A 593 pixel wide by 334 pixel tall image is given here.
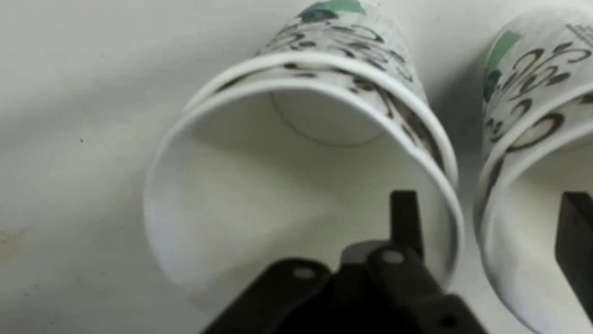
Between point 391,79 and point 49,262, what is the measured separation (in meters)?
0.284

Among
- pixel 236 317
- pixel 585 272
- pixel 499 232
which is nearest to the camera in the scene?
pixel 236 317

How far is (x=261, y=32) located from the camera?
10.84 inches

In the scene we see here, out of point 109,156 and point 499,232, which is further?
point 109,156

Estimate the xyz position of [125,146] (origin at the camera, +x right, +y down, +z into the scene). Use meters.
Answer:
(-0.087, -0.010, 0.320)

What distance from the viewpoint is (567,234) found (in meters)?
0.150

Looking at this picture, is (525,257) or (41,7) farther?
(41,7)

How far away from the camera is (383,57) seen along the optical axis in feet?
0.610

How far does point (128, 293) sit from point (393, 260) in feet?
0.943

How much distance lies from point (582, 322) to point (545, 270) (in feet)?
0.064

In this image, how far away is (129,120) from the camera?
31.1 centimetres

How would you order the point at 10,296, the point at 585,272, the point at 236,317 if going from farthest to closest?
the point at 10,296 > the point at 585,272 > the point at 236,317

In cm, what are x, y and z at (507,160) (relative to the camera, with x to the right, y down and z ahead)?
(5.8, -0.2, 15.6)

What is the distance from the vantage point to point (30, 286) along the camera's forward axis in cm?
38.4

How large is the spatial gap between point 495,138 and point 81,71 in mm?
208

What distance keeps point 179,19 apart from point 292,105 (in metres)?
0.064

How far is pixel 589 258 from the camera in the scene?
134 millimetres

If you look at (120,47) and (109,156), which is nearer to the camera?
(120,47)

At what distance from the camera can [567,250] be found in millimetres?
151

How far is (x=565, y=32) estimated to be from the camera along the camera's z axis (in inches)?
7.92

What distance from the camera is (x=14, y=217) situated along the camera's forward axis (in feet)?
1.171

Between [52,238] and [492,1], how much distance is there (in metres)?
0.275

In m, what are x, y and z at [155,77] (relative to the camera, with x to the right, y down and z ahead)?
(-0.066, -0.043, 0.296)
